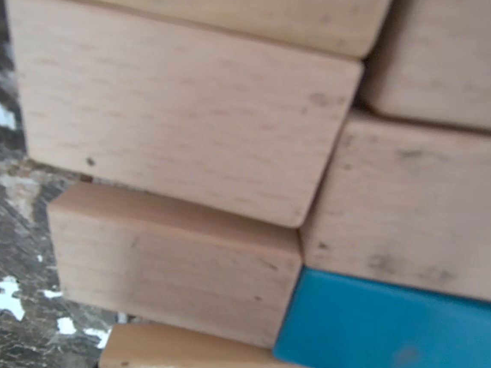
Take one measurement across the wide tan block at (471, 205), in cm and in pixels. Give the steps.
Real size ≈ 3.0 cm
Endpoints: (457, 293), (483, 135)
Size in the image = √((483 − 457)² + (293 − 135)²) = 160 px
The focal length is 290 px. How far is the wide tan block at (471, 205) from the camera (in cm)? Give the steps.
Distance = focal length × real size ÷ size in the image = 290 × 3.0 ÷ 160 = 5.4 cm
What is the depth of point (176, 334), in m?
0.086
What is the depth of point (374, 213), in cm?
5.4
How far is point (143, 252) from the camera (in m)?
0.069
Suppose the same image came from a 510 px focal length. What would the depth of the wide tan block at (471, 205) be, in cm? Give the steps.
Distance = focal length × real size ÷ size in the image = 510 × 3.0 ÷ 160 = 9.6 cm
